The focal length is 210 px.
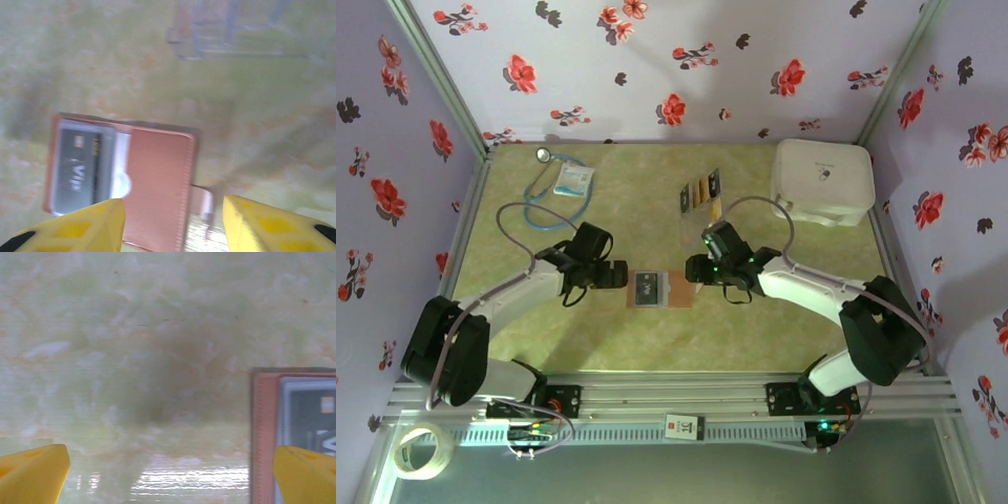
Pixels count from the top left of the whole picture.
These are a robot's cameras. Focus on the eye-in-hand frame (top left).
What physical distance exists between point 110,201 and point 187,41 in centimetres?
14.0

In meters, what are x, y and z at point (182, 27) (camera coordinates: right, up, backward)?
(0.011, 0.084, -0.173)

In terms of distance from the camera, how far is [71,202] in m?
0.20

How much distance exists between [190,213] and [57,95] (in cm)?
18.6

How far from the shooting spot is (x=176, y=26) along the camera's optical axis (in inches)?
6.90

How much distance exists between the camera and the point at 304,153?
13.5cm

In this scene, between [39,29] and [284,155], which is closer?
[284,155]

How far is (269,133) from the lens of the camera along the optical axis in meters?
0.14

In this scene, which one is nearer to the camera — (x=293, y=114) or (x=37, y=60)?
(x=293, y=114)

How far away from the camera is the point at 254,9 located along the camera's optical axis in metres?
0.15

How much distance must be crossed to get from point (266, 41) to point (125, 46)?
123 mm

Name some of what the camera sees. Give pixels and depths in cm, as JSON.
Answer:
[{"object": "dark credit card", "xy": [78, 168], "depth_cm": 19.5}]

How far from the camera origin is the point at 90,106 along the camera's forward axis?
208mm

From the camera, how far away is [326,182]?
0.426 ft

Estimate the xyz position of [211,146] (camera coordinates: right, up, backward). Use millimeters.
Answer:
(32, -16, -159)

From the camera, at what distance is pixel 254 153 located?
14.7cm

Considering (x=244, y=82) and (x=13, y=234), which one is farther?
(x=13, y=234)

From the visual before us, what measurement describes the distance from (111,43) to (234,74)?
124mm
